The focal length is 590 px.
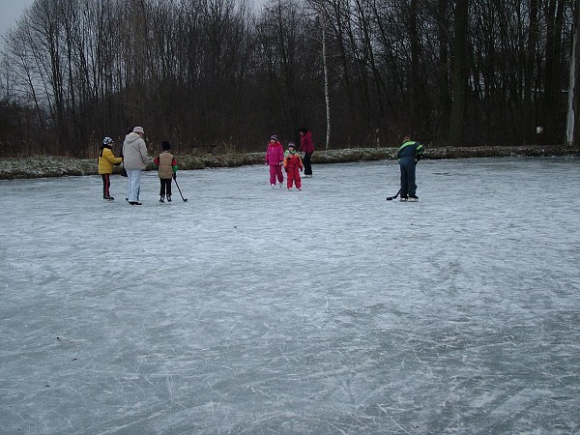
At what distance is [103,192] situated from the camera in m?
13.9

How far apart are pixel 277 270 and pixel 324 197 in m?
7.09

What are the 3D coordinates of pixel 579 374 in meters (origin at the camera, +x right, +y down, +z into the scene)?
(1.75, 0.95, 3.59)

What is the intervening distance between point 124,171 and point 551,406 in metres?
11.4

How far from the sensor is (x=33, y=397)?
3.39 meters

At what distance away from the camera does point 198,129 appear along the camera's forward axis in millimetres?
35688

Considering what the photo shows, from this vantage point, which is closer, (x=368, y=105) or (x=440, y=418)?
(x=440, y=418)

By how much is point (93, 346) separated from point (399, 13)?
3532 centimetres

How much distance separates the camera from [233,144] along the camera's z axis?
30359mm

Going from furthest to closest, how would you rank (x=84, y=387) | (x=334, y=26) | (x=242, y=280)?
1. (x=334, y=26)
2. (x=242, y=280)
3. (x=84, y=387)

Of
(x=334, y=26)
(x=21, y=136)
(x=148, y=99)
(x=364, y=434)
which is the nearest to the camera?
(x=364, y=434)

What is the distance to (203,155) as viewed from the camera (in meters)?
25.5

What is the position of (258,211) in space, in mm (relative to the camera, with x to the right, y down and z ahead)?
(-590, -118, 11164)

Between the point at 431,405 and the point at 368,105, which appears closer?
the point at 431,405

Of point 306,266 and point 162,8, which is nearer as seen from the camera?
point 306,266

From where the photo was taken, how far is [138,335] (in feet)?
14.3

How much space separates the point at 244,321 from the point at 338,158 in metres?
22.2

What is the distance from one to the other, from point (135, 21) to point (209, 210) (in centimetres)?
2447

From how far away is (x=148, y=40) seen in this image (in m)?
34.2

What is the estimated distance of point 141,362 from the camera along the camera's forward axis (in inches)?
153

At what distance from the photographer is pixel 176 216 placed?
1073 centimetres

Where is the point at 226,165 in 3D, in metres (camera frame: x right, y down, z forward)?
(-2.59, -2.11, 24.28)

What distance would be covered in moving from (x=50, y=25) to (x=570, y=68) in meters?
29.0
